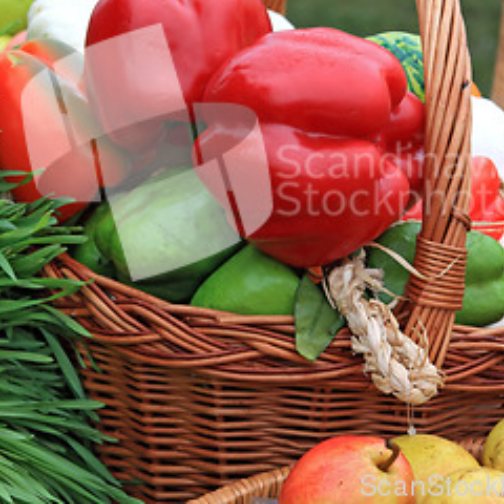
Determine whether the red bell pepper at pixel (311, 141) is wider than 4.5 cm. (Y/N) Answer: Y
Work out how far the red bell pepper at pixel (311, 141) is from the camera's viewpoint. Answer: approximately 72.7 cm
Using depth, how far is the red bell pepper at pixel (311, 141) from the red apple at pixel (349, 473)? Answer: approximately 15.2 cm
